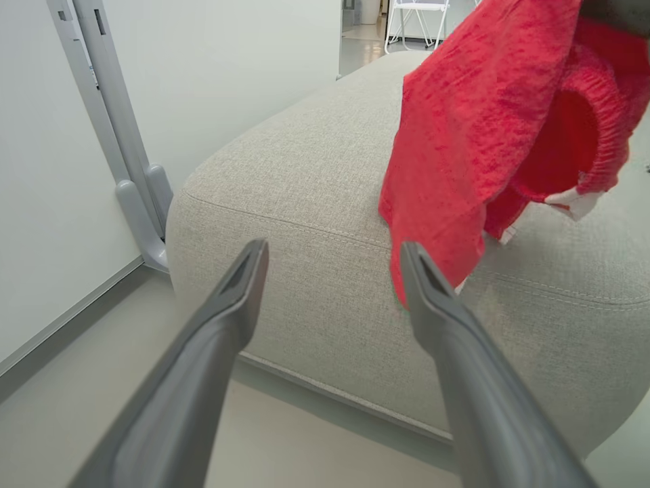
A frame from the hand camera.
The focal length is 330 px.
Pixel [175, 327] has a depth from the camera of 59.8 centimetres.
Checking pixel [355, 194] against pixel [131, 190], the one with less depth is pixel [355, 194].
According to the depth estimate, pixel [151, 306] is 63.4 centimetres from the camera.
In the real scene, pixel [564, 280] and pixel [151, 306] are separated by 64.9 centimetres, point to point.
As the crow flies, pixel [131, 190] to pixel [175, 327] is 25.9 centimetres.
